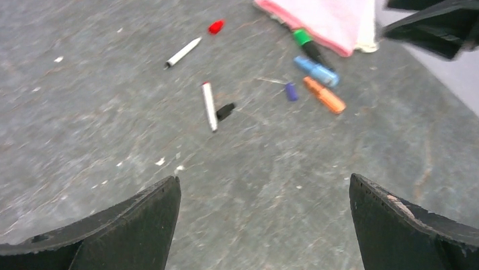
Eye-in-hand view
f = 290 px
Where does the red cap @ <214, 28> sit, left or right, with respect to the gripper?

It's left for the red cap @ <214, 28>.

What is the current distance between the fingertips and the orange marker @ <321, 92>?

Something like 36.7 centimeters.

find the forward offset of the red cap @ <214, 28> from the fingertips along the approach axis

It's 38.7 centimeters.

